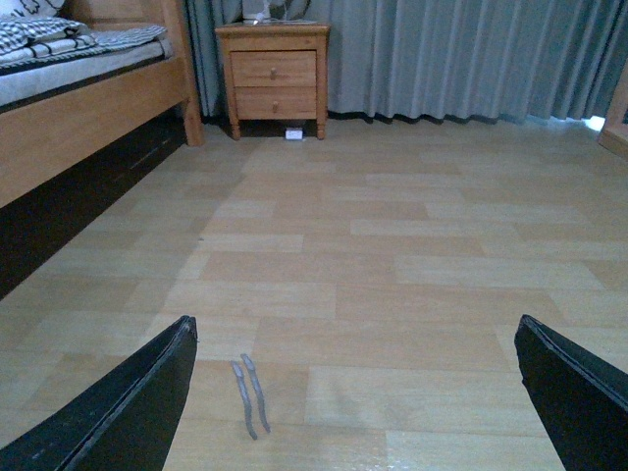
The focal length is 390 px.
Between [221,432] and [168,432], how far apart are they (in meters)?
0.617

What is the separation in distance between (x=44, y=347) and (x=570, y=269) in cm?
125.6

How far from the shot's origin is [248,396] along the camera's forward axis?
2.259ft

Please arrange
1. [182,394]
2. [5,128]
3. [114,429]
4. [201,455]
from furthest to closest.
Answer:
[5,128], [201,455], [182,394], [114,429]

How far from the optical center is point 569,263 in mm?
1050

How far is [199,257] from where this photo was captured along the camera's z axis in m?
1.086

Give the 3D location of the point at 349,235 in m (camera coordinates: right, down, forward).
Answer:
(0.107, -0.015, 1.194)

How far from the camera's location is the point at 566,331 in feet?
2.760

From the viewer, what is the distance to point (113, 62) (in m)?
1.271

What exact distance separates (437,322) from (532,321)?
810 millimetres

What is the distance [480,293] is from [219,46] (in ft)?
6.376

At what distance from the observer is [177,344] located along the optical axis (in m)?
0.091

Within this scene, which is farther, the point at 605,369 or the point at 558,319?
the point at 558,319

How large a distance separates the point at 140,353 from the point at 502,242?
121.8 cm

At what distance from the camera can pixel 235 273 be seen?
1028 millimetres

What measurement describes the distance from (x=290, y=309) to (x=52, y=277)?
2.111 feet

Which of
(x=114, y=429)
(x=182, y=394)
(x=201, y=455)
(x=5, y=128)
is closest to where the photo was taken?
(x=114, y=429)

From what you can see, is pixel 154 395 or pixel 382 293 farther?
pixel 382 293

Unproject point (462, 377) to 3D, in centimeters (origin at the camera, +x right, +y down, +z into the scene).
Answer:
(27.7, 25.7, 72.7)

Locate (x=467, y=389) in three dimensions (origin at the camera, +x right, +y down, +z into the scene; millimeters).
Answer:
(277, 270, 703)

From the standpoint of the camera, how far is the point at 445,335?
2.715ft

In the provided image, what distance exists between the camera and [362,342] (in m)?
0.811

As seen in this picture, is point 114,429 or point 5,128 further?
point 5,128
